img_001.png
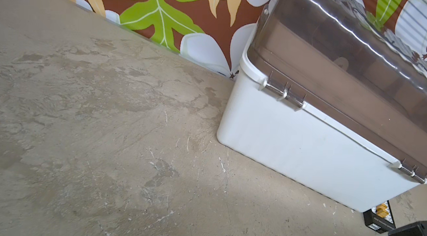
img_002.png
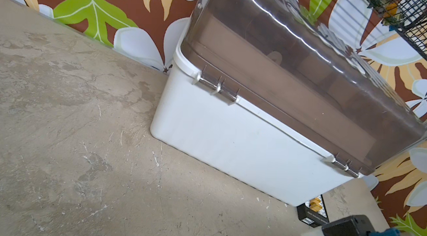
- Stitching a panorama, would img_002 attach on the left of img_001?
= no
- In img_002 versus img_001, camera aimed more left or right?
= right
